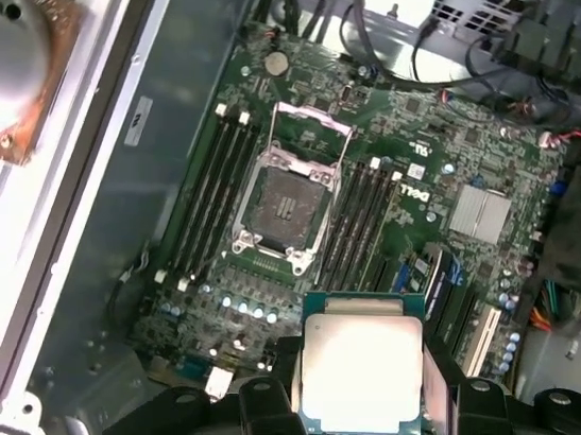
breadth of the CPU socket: 7 cm
